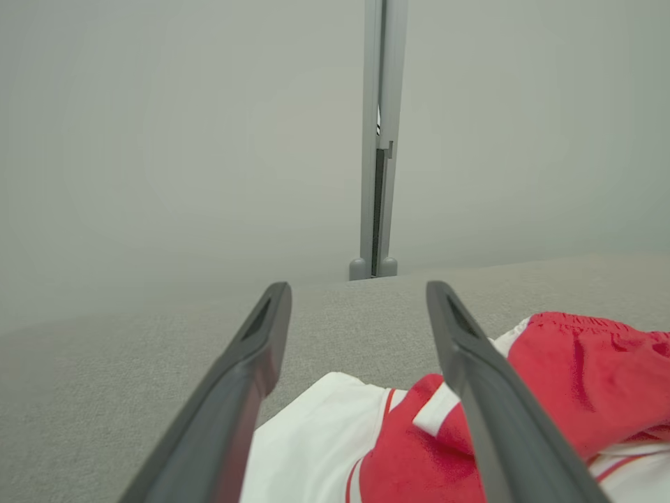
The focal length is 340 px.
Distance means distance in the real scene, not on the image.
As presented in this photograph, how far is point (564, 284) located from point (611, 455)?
1.057 ft

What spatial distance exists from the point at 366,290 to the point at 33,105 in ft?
2.03

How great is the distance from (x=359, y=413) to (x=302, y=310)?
0.17 metres

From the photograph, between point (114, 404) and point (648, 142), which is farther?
point (648, 142)

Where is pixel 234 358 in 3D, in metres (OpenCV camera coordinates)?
(-0.022, 0.024, 0.078)

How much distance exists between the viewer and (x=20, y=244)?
0.67 metres

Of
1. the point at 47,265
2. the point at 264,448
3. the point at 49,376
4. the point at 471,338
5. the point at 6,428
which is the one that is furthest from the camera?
the point at 47,265

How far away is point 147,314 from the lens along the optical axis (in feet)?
1.41

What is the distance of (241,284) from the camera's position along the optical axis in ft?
2.60

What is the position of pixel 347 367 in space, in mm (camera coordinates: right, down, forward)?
(12, 108, 314)

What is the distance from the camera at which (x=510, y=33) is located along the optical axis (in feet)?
2.09

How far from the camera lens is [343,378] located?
286 millimetres

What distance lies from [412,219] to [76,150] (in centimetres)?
65.6

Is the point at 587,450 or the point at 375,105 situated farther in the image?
the point at 375,105

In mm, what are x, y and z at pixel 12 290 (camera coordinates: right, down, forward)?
(-641, 79, 708)

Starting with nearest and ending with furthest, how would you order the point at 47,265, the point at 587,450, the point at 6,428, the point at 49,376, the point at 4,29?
the point at 587,450
the point at 6,428
the point at 49,376
the point at 4,29
the point at 47,265

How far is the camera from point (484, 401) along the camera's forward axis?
0.214ft

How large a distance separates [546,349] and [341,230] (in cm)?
58.0

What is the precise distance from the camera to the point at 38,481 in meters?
0.23

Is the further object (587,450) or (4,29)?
(4,29)

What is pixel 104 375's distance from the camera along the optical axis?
1.069 ft

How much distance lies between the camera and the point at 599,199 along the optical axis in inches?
32.43

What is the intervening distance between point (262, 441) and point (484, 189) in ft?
2.37
